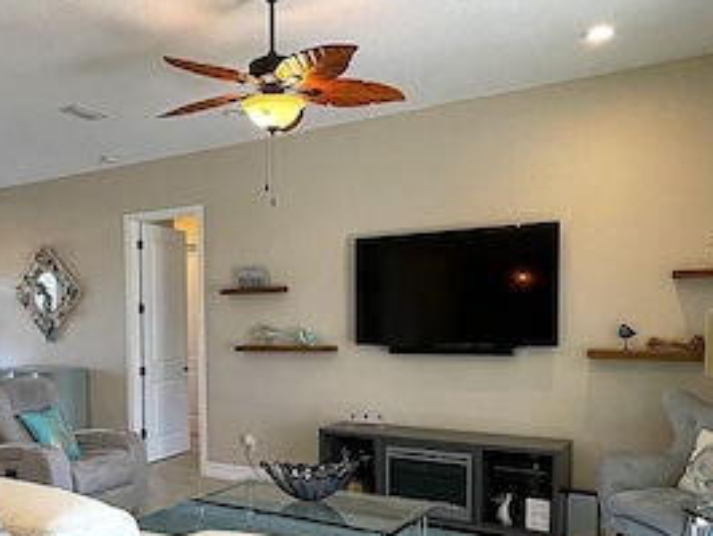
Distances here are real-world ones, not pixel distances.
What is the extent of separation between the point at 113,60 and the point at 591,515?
3627 millimetres

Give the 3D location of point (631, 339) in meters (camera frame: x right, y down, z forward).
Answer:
(1.52, 0.45, 4.43)

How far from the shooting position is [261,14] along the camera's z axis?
331 centimetres

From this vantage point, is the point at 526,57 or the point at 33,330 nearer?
the point at 526,57

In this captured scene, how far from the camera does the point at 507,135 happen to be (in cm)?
481

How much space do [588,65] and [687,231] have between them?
3.52 ft

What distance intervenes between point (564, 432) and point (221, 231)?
2922mm

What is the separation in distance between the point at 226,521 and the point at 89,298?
305 cm

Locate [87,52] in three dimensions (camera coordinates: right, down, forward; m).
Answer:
(-1.38, -1.07, 3.55)

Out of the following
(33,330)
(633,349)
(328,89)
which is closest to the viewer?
(328,89)

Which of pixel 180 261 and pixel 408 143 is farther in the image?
pixel 180 261

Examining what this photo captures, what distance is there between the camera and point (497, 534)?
4.27m

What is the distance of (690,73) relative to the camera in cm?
441

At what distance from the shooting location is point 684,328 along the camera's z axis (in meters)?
4.36

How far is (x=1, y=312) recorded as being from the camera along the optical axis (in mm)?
6792

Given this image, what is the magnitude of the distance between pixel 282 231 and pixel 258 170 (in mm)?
522

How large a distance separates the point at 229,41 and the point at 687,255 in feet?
9.06

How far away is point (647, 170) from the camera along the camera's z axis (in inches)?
177

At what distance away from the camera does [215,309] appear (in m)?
5.72

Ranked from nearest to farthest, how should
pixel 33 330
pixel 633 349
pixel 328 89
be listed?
1. pixel 328 89
2. pixel 633 349
3. pixel 33 330

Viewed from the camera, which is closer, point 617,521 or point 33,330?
point 617,521

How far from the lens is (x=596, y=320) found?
4.55m

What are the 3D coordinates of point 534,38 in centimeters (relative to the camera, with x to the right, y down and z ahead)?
(82, -110, 391)
